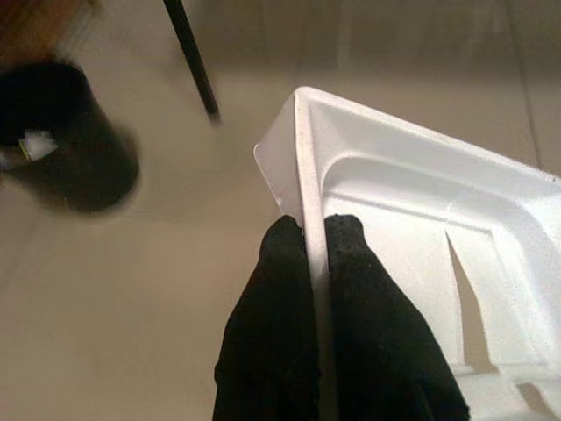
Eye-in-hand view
[request] i need the depth for pixel (x=336, y=117)
[millimetres] Use a full sentence.
[reply] The z-distance from the camera to pixel (x=336, y=117) is 119 mm.
[request] i need the depth for pixel (x=316, y=203)
[millimetres] Use a full sentence.
[reply] The z-distance from the camera to pixel (x=316, y=203) is 87 mm.
[request] i need the depth for pixel (x=69, y=45)
[millimetres] Use a full sentence.
[reply] The z-distance from the camera to pixel (x=69, y=45) is 1060 mm.
[request] i need the depth for pixel (x=352, y=32)
[millimetres] Use a full sentence.
[reply] The z-distance from the camera to pixel (x=352, y=32) is 957 mm.
[request] i need the depth for pixel (x=230, y=106)
[millimetres] Use a full sentence.
[reply] The z-distance from the camera to pixel (x=230, y=106) is 897 mm.
[request] i need the depth for pixel (x=44, y=230)
[millimetres] Use a full sentence.
[reply] The z-distance from the camera to pixel (x=44, y=230) is 857 mm.
[request] Tell me the distance between the camera and pixel (x=58, y=45). [millimetres] Use a full sentence.
[reply] The depth at pixel (x=58, y=45) is 1035 mm.
[request] For the log: distance between pixel (x=69, y=45) and pixel (x=44, y=230) (millimetres)? Use a full sentence.
[reply] Taking depth into account, pixel (x=69, y=45) and pixel (x=44, y=230) are 589 mm apart.
